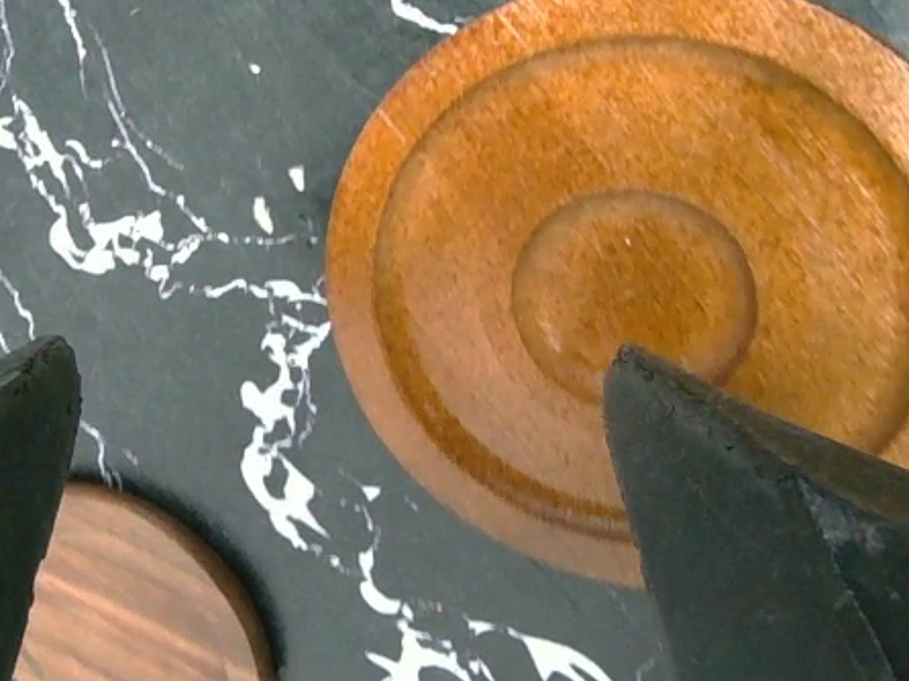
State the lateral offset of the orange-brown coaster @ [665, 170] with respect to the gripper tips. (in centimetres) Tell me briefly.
Looks like 5.2 centimetres to the right.
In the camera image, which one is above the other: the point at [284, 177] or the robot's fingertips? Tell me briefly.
The point at [284, 177] appears above the robot's fingertips in the camera image.
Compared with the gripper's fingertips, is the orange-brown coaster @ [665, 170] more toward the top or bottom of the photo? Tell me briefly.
The orange-brown coaster @ [665, 170] is nearer the top of the photo than the gripper's fingertips.
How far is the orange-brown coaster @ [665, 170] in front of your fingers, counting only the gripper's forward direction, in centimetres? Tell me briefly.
About 1.8 centimetres, forward only.
